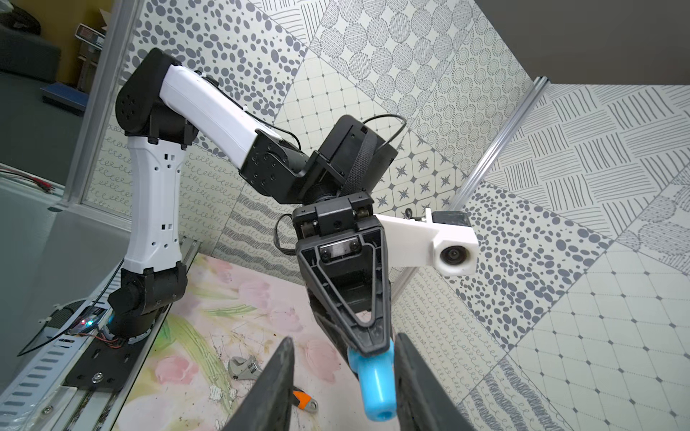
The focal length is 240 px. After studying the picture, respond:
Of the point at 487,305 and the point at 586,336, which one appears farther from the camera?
the point at 487,305

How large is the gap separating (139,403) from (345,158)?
46.8 cm

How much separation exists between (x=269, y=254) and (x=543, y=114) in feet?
3.163

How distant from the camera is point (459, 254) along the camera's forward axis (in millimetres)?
192

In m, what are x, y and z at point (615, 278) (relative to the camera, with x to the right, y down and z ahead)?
(0.565, 0.131, 0.496)

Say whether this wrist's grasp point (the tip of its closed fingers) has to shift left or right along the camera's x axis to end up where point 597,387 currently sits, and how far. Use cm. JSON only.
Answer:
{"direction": "right", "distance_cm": 49.2}

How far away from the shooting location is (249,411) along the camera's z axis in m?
0.061

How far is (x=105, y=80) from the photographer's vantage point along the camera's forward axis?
0.511 metres

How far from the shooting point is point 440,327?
2.563 feet

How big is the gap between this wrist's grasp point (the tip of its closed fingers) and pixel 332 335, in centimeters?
7.0

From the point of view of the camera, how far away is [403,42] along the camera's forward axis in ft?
2.082

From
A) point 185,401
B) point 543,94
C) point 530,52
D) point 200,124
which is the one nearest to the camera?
point 200,124

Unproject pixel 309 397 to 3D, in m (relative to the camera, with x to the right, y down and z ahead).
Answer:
(-0.067, 0.366, 0.506)

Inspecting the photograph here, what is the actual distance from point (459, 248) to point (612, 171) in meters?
0.668

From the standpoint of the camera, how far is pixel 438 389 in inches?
2.62

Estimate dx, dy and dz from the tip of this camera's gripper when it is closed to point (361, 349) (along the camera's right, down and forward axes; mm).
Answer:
(9, 14, 25)

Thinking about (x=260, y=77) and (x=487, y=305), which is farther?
(x=487, y=305)

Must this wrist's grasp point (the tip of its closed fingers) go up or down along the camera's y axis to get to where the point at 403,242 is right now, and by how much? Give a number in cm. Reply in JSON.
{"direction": "up", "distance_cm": 2.5}

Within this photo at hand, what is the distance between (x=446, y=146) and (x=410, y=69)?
0.859 ft

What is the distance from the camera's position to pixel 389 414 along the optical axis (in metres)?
0.109

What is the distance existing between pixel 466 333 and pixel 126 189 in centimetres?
99.7

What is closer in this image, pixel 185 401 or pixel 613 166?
pixel 185 401

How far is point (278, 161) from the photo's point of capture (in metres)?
0.257

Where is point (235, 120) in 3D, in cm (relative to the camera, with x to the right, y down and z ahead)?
(-12.4, -9.9, 28.2)

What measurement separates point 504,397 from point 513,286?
24.9cm

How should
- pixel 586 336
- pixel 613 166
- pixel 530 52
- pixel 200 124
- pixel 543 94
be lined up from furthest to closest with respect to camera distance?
1. pixel 543 94
2. pixel 530 52
3. pixel 613 166
4. pixel 586 336
5. pixel 200 124

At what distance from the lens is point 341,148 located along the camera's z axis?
0.248m
